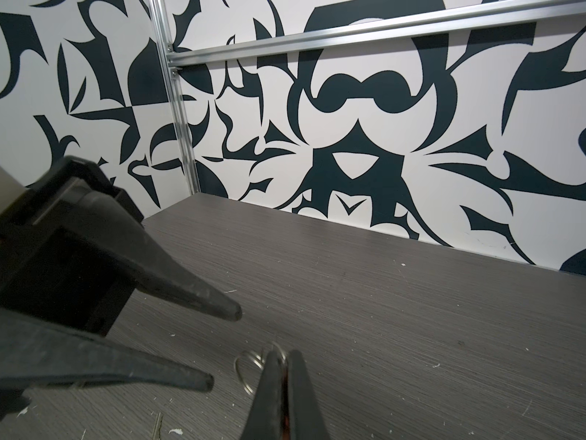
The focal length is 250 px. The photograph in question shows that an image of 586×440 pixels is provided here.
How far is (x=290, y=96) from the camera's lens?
2.021 feet

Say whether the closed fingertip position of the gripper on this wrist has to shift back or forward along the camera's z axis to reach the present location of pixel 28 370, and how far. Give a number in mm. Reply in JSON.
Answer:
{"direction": "back", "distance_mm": 19}

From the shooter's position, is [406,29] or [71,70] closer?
[406,29]

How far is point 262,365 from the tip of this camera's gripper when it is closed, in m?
0.284

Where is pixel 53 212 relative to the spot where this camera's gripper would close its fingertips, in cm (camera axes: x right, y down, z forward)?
(-9.7, -5.4, 0.4)

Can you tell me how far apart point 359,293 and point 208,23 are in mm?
729

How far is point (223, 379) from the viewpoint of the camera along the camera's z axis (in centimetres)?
32.4

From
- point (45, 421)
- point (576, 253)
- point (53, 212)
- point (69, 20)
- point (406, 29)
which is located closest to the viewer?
point (53, 212)

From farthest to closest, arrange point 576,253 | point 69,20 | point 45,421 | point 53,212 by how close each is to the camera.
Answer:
1. point 69,20
2. point 576,253
3. point 45,421
4. point 53,212

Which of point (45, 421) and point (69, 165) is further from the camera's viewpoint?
point (45, 421)

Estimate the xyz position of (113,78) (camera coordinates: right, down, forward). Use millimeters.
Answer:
(-478, -351, 645)

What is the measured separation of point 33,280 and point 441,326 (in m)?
0.464

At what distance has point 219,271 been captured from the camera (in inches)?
20.04

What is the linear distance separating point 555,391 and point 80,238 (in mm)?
494

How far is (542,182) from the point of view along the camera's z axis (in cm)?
47.4

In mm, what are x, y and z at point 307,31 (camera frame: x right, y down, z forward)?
(30, -379, 534)

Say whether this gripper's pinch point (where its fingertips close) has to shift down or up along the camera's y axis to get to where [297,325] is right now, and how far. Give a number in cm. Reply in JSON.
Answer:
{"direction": "down", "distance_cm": 10.6}

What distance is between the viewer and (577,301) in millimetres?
426

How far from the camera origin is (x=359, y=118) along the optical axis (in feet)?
1.850

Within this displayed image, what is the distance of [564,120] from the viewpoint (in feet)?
1.416

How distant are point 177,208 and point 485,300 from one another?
0.815 meters

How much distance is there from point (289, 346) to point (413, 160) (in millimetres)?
445

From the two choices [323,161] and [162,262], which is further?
[323,161]

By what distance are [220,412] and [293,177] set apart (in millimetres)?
531

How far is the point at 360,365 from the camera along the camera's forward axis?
1.103ft

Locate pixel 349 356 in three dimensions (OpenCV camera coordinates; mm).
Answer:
(80, 180, 346)

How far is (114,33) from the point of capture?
62.6cm
